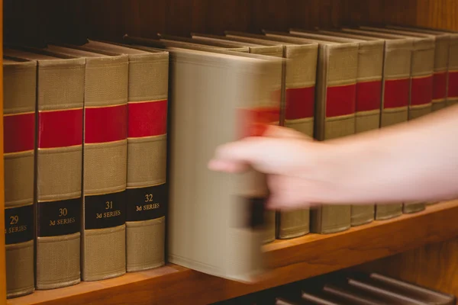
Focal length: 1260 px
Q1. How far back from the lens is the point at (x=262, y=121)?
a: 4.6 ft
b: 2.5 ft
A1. a

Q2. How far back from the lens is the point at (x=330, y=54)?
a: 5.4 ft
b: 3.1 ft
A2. a

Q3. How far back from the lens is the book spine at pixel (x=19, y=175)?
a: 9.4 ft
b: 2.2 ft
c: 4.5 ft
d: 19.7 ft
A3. c

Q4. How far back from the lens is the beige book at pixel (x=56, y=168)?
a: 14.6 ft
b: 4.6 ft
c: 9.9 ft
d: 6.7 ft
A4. b

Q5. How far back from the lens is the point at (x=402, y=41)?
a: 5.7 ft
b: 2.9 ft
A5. a

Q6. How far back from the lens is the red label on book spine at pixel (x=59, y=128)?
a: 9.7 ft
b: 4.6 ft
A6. b

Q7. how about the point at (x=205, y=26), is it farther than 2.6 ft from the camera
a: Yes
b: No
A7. a

